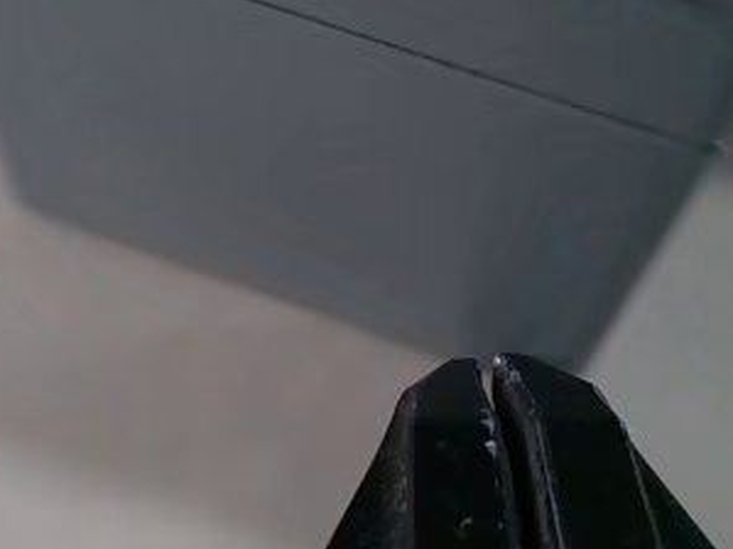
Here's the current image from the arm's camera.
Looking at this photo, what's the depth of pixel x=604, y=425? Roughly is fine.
Approx. 8 cm.

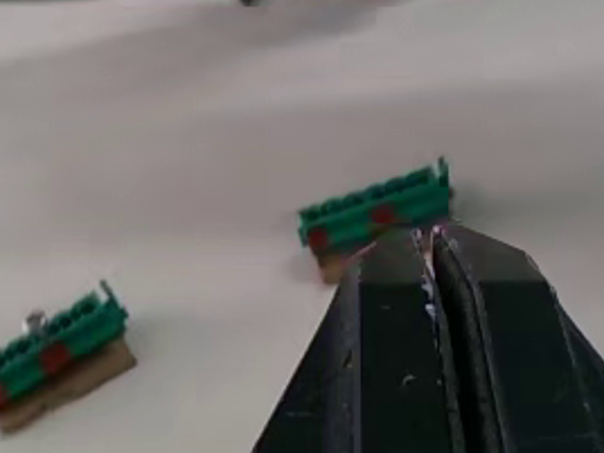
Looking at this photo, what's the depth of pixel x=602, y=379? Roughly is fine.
Approx. 7 cm.

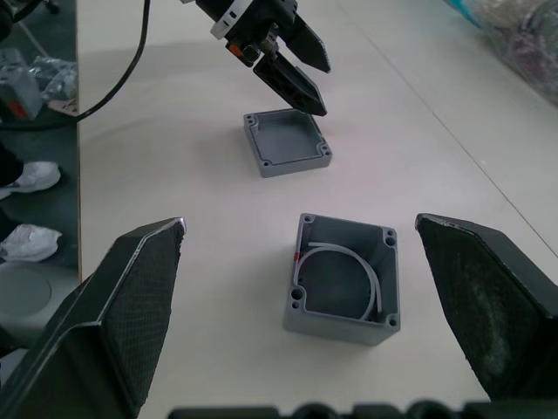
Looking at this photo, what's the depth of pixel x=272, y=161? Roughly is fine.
Approx. 32 cm.

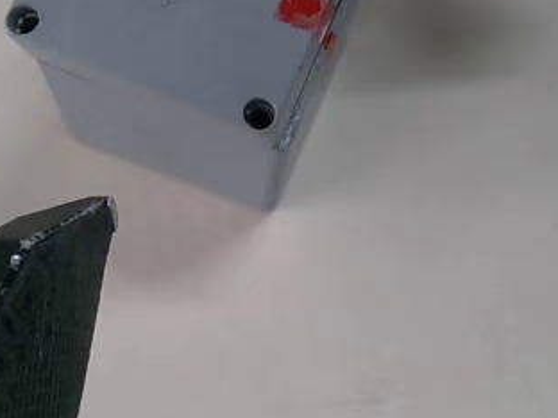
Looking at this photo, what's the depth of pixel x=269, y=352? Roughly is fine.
Approx. 20 cm.

